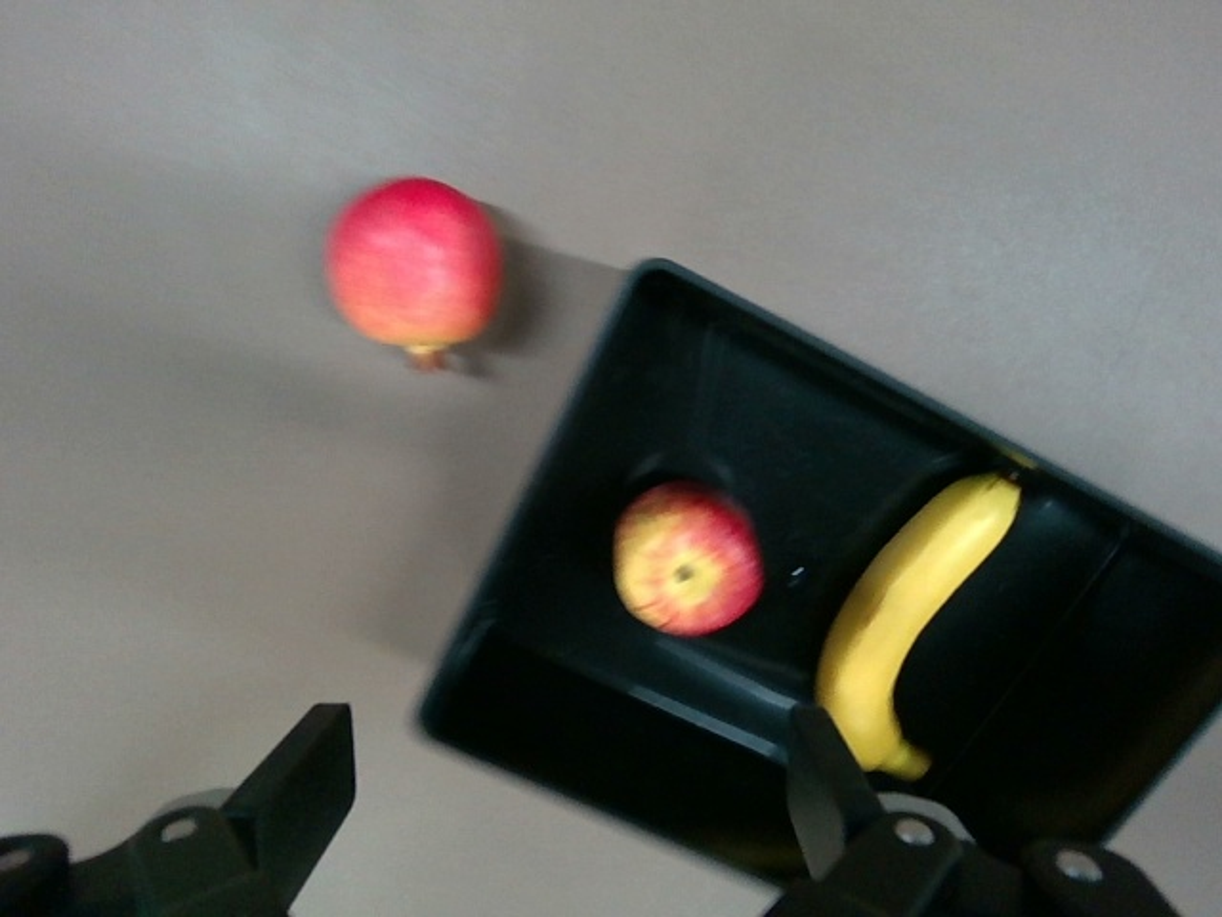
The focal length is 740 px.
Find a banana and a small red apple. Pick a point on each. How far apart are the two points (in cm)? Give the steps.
Banana: at (948, 539), depth ≈ 37.0 cm
Small red apple: at (690, 568), depth ≈ 34.8 cm
Offset in the image plane ≈ 13.2 cm
Depth offset = 37.0 − 34.8 = 2.2 cm
Straight-line distance = √(offset in the image plane² + depth offset²) = √(13.2² + 2.2²) = 13.4 cm
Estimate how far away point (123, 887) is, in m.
0.10
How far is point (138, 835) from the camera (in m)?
0.10
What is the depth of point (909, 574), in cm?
37.7
